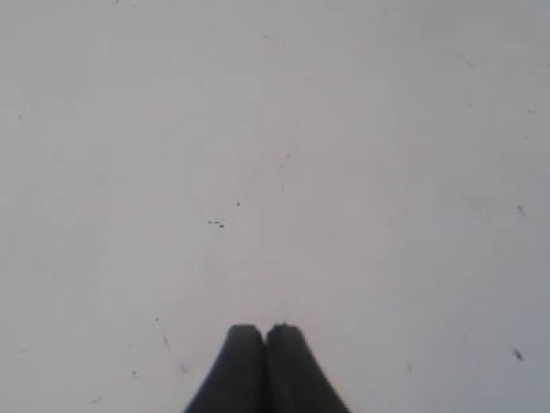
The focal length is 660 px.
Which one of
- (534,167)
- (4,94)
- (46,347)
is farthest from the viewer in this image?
(4,94)

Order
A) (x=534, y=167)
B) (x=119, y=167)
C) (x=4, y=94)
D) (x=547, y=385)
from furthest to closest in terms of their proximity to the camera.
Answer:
1. (x=4, y=94)
2. (x=119, y=167)
3. (x=534, y=167)
4. (x=547, y=385)

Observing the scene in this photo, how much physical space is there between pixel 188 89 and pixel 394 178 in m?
0.147

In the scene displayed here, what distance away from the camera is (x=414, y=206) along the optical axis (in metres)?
0.321

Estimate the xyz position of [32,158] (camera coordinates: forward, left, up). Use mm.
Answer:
(379, 140, 28)

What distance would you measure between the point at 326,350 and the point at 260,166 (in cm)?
11.6

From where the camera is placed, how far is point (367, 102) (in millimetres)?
377

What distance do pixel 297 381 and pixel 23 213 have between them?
29.0 centimetres

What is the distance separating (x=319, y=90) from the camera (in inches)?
15.36

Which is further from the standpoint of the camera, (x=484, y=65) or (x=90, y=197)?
(x=484, y=65)

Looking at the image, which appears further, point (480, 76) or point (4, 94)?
point (4, 94)

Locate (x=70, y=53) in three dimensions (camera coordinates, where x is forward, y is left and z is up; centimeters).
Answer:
(45.5, 14.2, 10.6)

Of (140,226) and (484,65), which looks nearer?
(140,226)

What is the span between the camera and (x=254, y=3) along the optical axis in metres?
0.471

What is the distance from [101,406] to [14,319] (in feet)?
0.218

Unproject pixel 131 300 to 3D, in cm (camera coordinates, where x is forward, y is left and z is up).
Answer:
(30.3, 6.6, -4.3)

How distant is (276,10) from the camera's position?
462 mm

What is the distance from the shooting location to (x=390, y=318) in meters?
0.281

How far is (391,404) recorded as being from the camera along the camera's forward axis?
25.5cm

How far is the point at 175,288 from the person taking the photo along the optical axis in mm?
304

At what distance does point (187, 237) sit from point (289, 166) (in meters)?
0.068

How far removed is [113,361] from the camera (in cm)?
28.4

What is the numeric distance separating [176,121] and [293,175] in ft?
0.283
